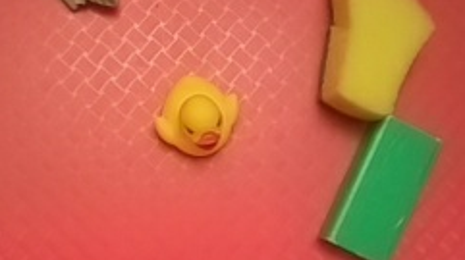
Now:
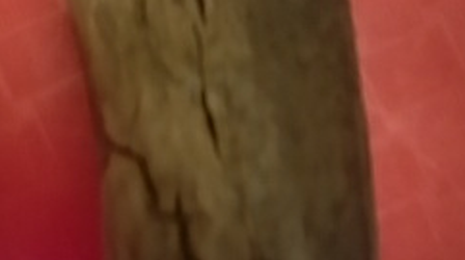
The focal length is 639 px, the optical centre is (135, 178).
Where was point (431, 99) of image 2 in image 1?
out of view
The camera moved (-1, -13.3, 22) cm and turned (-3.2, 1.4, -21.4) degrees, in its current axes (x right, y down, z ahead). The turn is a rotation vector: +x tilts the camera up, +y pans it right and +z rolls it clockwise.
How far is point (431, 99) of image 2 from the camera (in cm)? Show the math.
In image 1: out of view, so can't triangulate
Depth by eye ≈ 6.4 cm
